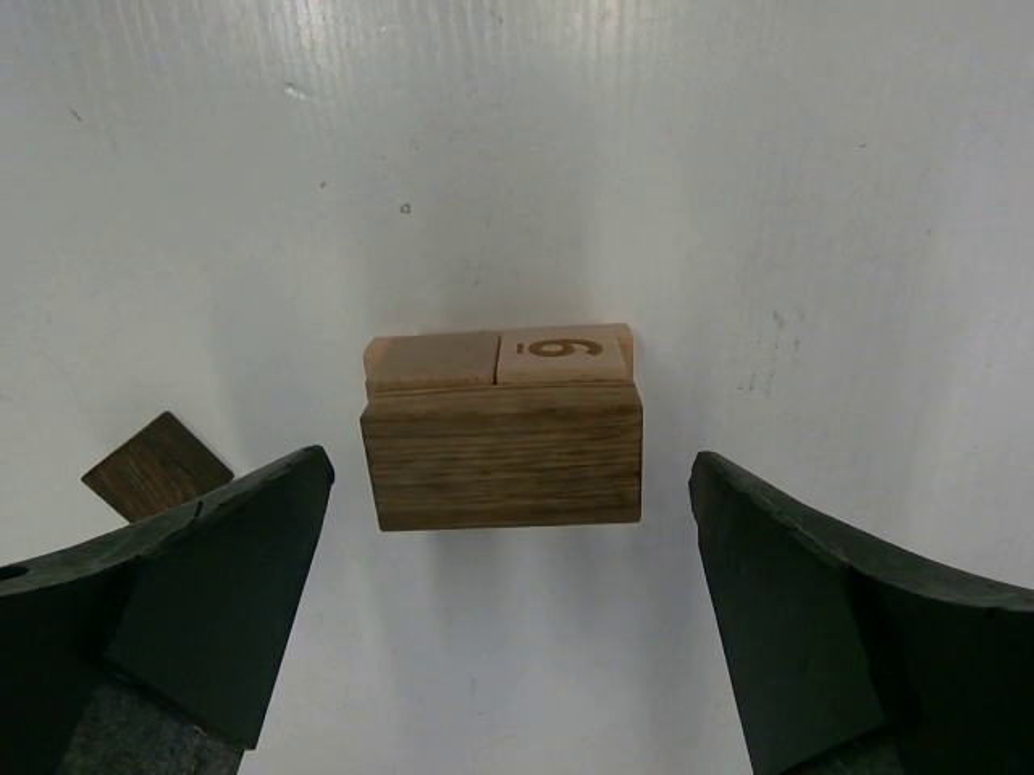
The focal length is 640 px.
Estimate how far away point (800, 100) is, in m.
0.159
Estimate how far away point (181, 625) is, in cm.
9.0
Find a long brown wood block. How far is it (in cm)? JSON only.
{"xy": [163, 469], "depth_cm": 19.1}
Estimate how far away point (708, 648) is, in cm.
23.6
